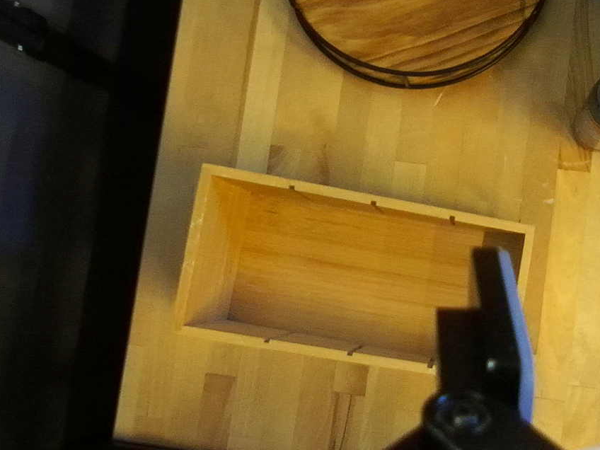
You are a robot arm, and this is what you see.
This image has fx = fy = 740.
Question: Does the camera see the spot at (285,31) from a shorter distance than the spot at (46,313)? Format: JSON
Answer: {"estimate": true}

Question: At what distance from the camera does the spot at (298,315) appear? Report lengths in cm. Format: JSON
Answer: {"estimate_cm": 64.4}

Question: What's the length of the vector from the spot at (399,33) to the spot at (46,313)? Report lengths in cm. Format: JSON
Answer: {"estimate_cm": 47.0}

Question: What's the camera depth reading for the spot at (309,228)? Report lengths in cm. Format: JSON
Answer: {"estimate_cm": 64.8}

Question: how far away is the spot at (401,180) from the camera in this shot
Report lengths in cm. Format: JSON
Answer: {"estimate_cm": 64.3}

